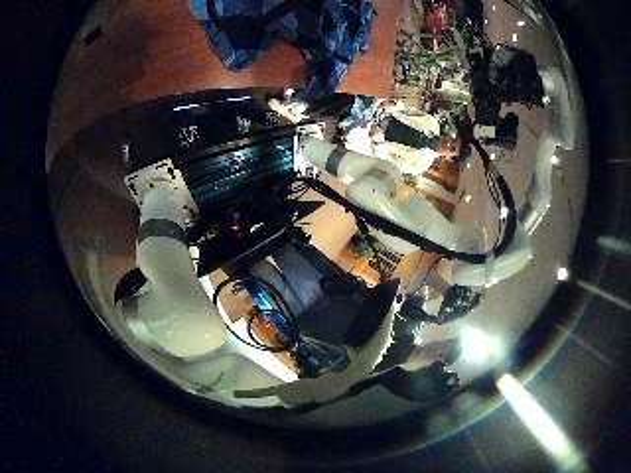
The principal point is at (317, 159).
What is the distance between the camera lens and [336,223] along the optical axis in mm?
2746

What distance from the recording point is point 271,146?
419mm

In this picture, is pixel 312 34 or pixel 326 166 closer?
pixel 312 34

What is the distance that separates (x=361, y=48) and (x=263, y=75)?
359mm

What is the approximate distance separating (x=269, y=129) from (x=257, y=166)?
0.369ft

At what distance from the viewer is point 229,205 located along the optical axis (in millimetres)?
383

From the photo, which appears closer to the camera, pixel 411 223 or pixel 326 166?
pixel 411 223

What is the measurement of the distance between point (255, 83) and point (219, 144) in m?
0.164

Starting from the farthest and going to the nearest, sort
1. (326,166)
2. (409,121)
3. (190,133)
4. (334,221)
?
(334,221) > (409,121) > (326,166) > (190,133)

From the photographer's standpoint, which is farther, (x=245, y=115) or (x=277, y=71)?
(x=245, y=115)

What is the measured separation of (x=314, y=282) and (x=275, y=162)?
1.884 feet

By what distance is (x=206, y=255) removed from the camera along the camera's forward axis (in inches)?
10.66

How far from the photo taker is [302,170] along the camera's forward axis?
531 millimetres

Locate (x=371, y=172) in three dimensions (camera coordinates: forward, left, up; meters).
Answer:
(0.324, -0.121, -0.029)

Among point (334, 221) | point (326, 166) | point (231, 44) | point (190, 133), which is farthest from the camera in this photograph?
point (334, 221)

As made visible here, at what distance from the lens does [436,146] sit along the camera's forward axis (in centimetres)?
88.8

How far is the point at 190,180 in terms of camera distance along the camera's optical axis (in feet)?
0.917

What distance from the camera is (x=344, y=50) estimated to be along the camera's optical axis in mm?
388

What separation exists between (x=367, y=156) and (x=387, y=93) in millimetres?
540

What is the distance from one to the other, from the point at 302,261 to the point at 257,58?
811mm

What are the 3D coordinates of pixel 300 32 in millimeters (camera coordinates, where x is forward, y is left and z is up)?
(272, 39, 289)

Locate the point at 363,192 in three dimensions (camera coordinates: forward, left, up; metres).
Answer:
(0.275, -0.088, -0.062)

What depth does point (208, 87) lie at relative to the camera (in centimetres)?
21.2
